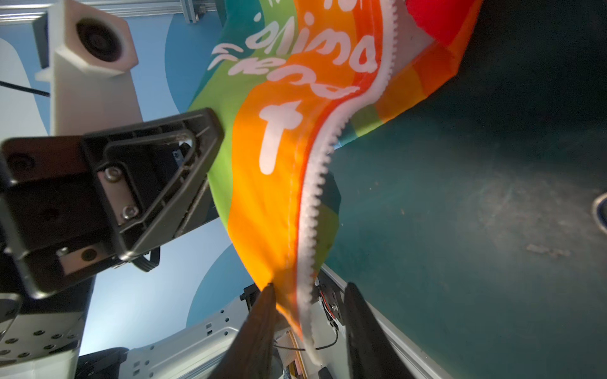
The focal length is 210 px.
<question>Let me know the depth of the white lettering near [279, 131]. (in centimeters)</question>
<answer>Roughly 7.9 centimeters.</answer>
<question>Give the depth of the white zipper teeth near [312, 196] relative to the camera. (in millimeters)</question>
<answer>Roughly 72 millimeters.</answer>
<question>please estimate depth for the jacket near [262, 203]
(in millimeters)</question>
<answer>Roughly 86 millimeters.</answer>
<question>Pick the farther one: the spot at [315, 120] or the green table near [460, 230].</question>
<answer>The green table near [460, 230].</answer>
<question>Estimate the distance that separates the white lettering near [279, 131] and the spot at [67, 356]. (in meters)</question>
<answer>Roughly 0.272 meters.</answer>
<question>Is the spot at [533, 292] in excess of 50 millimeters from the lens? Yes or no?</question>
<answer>Yes.</answer>
